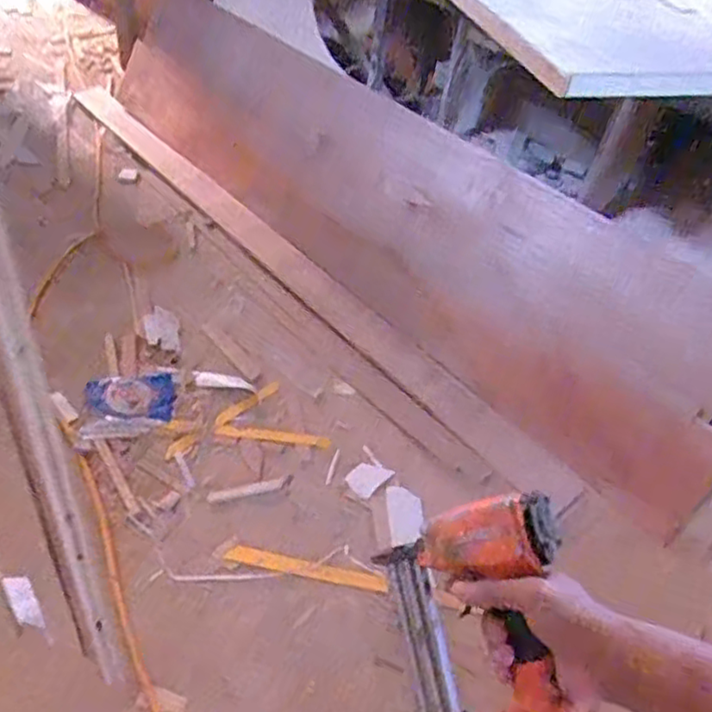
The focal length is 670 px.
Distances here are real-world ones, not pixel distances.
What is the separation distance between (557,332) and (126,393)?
1119mm

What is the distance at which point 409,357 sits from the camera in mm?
1863

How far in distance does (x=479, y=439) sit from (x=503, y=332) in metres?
0.286

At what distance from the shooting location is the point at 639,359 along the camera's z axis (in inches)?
67.38

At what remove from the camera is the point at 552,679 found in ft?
1.729

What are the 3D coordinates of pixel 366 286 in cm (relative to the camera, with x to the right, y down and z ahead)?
(3.2, -20.4, 197.5)

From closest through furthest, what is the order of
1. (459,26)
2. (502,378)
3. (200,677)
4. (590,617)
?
1. (590,617)
2. (200,677)
3. (502,378)
4. (459,26)

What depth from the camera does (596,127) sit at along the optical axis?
1867mm

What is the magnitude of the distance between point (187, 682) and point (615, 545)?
1.149 meters

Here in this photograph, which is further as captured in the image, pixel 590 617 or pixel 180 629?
pixel 180 629

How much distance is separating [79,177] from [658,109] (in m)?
2.087

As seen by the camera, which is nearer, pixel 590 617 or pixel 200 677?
pixel 590 617

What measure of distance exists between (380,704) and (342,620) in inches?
6.87

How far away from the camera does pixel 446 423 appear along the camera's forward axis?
178.5 centimetres

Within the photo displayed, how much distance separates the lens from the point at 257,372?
1.864 meters

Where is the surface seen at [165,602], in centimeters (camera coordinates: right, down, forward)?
(-37.6, 48.5, 132.3)

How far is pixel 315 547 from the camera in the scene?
1.501 m

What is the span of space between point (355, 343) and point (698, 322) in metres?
0.896

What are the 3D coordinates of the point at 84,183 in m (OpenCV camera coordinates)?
(-1.061, -0.674, 2.621)

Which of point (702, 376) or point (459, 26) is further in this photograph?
point (459, 26)

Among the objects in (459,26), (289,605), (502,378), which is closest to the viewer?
(289,605)

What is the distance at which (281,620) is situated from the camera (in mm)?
1356

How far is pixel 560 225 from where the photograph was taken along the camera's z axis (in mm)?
1687
